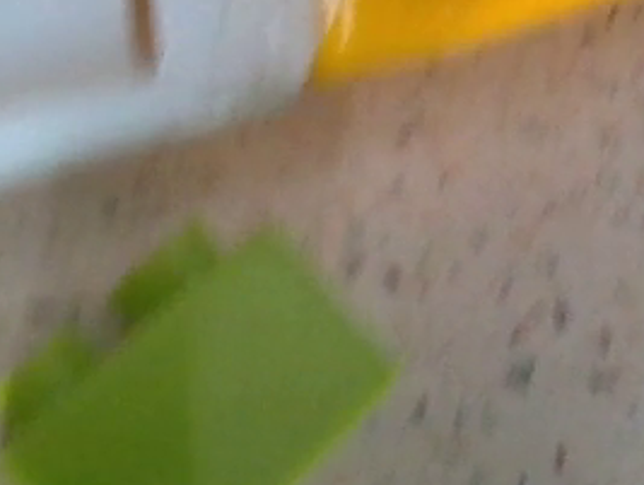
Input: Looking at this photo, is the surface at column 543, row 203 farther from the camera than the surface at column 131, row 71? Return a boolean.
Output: true
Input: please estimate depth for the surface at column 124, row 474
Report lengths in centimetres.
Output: 7.7 centimetres
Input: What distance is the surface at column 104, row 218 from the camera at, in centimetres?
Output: 11.1 centimetres
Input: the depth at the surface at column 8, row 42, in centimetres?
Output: 7.4 centimetres
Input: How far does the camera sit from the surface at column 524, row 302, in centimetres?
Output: 12.6 centimetres
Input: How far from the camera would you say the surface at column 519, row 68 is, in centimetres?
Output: 13.2 centimetres
